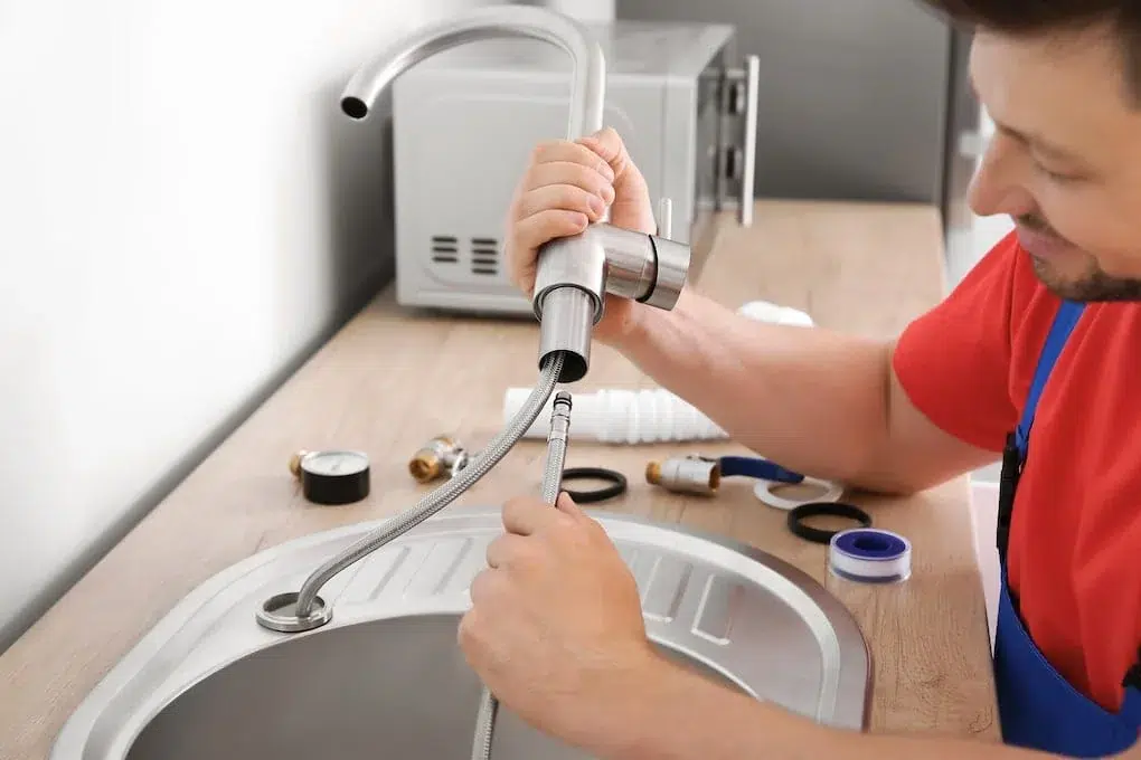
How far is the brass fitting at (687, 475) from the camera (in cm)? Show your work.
Endpoints: (644, 471), (720, 478)
Physical size ≈ 6.3 cm
Size in pixels = √((720 - 644)² + (478 - 471)²) = 76 px
Focal length ≈ 1420 px
Depth = focal length × physical size / size in pixels = 1420 × 6.3 / 76 = 117.7 cm
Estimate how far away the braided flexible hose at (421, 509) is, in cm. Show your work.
Endpoints: (295, 614), (564, 366)
Physical size ≈ 20.4 cm
Size in pixels = √((564 - 295)² + (614 - 366)²) = 366 px
Depth = focal length × physical size / size in pixels = 1420 × 20.4 / 366 = 79.1 cm
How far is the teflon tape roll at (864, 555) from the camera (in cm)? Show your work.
Endpoints: (827, 555), (911, 555)
Physical size ≈ 6.1 cm
Size in pixels = 911 - 827 = 84 px
Depth = focal length × physical size / size in pixels = 1420 × 6.1 / 84 = 103.1 cm
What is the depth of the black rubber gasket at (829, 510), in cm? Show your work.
Endpoints: (786, 524), (871, 521)
Physical size ≈ 6.8 cm
Size in pixels = √((871 - 786)² + (524 - 521)²) = 85 px
Depth = focal length × physical size / size in pixels = 1420 × 6.8 / 85 = 113.6 cm
